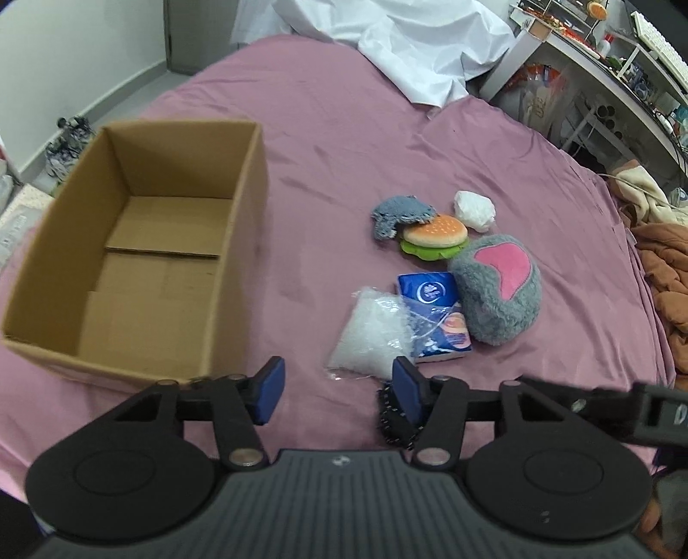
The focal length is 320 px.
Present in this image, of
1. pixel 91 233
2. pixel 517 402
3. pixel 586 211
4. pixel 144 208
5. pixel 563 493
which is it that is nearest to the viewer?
pixel 563 493

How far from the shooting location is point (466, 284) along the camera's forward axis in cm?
23.3

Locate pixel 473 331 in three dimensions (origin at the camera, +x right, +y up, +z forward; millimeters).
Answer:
(109, -36, 244)

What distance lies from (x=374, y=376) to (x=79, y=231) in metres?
0.264

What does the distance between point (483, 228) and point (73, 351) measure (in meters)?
0.406

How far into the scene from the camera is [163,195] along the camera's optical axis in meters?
0.275

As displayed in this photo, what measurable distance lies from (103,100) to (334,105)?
4.076ft

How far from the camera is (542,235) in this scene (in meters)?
0.348

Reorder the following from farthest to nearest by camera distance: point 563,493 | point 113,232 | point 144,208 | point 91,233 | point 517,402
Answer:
1. point 144,208
2. point 113,232
3. point 91,233
4. point 517,402
5. point 563,493

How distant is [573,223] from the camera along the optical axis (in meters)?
0.401

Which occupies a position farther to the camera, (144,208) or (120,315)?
(144,208)

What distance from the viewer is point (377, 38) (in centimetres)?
50.8

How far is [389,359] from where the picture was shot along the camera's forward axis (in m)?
0.216

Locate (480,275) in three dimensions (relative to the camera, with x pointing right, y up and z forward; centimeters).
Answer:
(10.4, 0.9, 22.1)

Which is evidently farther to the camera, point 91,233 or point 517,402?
point 91,233

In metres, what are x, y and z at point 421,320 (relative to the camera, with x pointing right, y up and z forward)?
(0.062, -0.026, 0.240)

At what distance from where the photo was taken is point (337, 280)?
271 mm

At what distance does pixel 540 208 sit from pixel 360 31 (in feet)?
1.658

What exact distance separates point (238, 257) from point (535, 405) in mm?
175

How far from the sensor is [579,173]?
0.483 meters

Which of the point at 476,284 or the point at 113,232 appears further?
the point at 113,232

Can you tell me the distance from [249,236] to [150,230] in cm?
12.1

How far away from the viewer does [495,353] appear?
25.4cm
